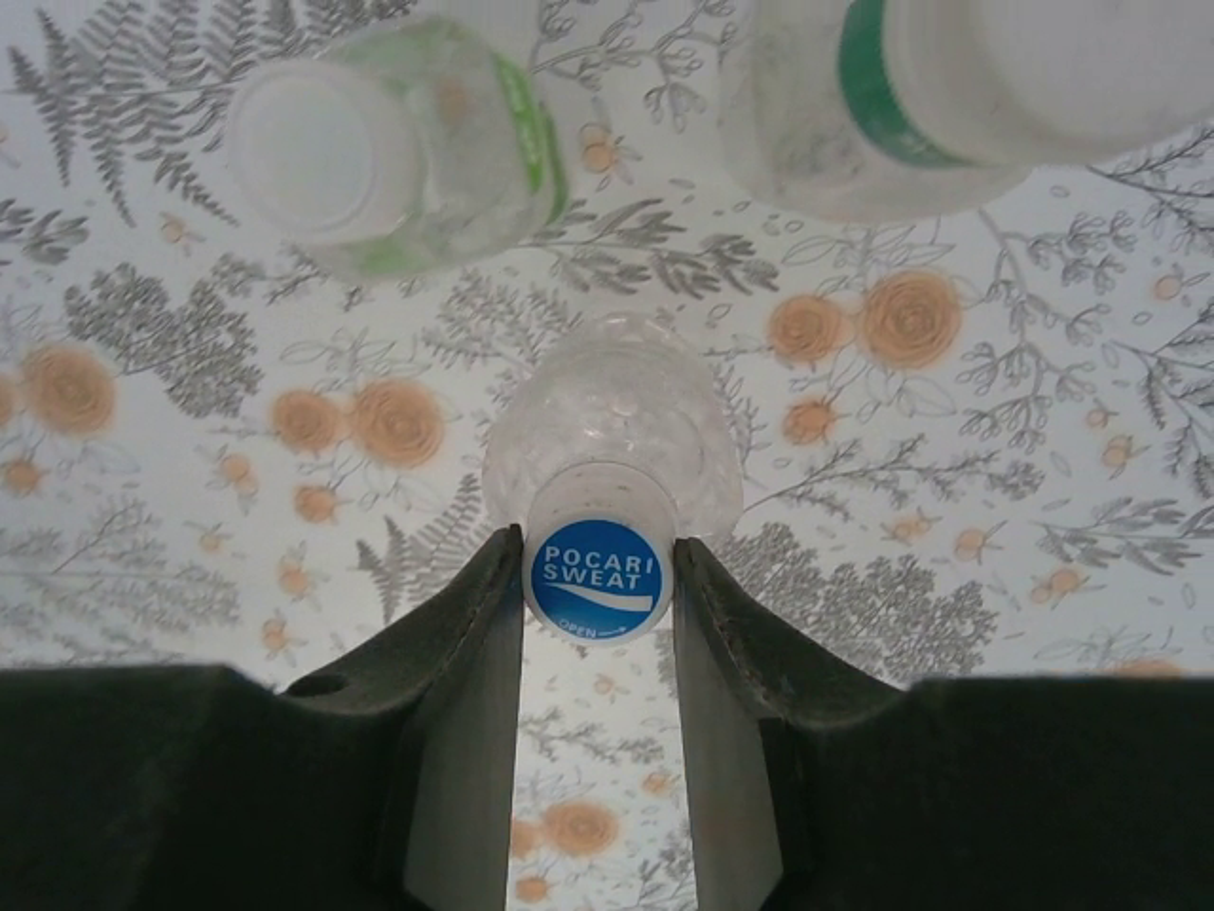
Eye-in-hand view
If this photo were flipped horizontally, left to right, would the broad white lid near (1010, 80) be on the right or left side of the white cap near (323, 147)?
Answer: Left
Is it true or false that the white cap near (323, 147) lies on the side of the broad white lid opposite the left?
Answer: False
